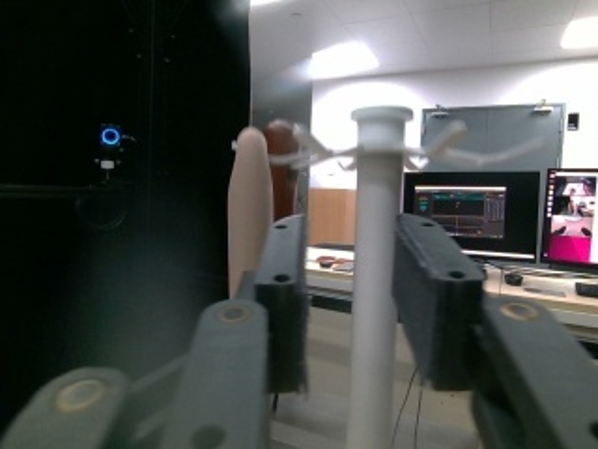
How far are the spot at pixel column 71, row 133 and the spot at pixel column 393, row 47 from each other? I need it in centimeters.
about 313.9 cm
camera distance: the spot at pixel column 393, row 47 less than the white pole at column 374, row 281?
no
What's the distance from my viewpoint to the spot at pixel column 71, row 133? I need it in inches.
about 54.2 in
